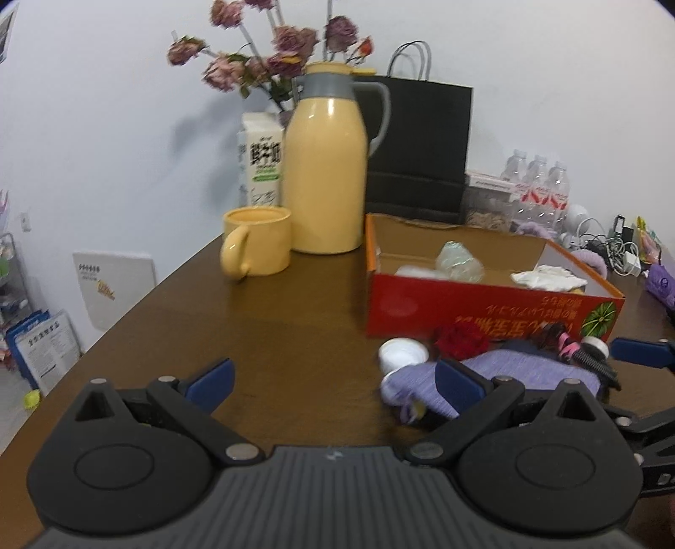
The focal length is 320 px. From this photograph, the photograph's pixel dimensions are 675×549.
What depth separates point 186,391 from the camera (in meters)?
0.096

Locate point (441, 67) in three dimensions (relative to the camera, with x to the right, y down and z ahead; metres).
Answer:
(0.243, -0.489, 0.568)

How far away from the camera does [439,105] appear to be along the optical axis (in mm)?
518

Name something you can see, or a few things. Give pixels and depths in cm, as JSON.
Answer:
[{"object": "brown counter", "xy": [262, 338], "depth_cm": 30.3}, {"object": "red box", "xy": [484, 308], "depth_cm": 28.2}]

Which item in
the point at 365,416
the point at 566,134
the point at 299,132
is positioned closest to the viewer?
the point at 365,416

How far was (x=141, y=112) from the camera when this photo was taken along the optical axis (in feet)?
2.193

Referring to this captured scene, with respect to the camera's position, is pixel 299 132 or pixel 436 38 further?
pixel 436 38

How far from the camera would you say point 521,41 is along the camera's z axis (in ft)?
1.626

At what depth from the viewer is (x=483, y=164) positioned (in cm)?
65.5

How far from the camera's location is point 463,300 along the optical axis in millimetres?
280

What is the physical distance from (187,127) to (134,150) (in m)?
0.199

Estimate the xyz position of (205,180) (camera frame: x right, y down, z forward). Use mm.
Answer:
(-338, -264, 742)

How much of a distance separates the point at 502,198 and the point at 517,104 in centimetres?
27.9

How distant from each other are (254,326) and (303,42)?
456 millimetres

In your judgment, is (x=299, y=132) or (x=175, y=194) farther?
(x=175, y=194)

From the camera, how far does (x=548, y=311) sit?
277 millimetres

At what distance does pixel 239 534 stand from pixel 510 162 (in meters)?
0.804

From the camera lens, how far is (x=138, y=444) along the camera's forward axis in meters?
0.053
